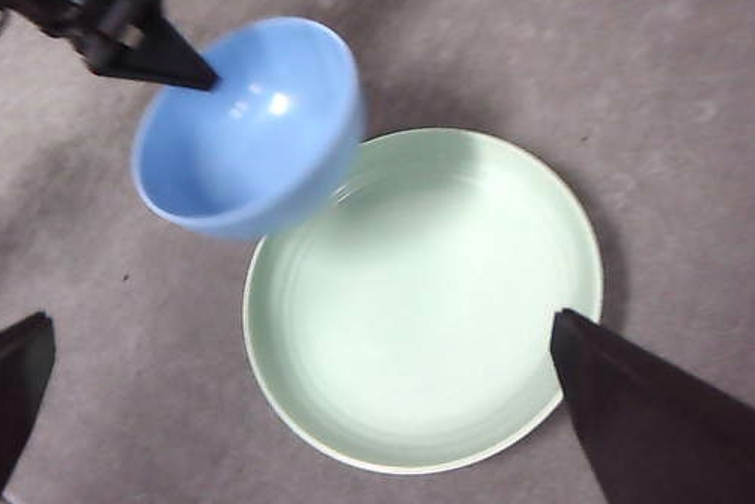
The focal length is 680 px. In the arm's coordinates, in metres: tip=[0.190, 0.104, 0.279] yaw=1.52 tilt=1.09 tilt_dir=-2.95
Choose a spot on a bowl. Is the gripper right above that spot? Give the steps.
Bowl: pixel (244, 125)
Spot straight below the gripper: below the image
Error right in the image ~ -0.116 m
Error up in the image ~ 0.230 m
Image right, in the arm's axes = (cos(yaw), sin(yaw)) = (cos(1.52), sin(1.52)) = (0.051, 0.999)
Image up, in the arm's axes = (-sin(yaw), cos(yaw)) = (-0.999, 0.051)
Move = error right * image right + error up * image up = -0.116 * (0.051, 0.999) + 0.230 * (-0.999, 0.051) = (-0.236, -0.104) m
Target = tip + move = (0.190, 0.104) + (-0.236, -0.104) = (-0.046, 0.000) m
Length of the move = sqrt((-0.236)**2 + (-0.104)**2) = 0.258 m
Lined up (within 0.02 m)? 0.258 >= 0.02, so no
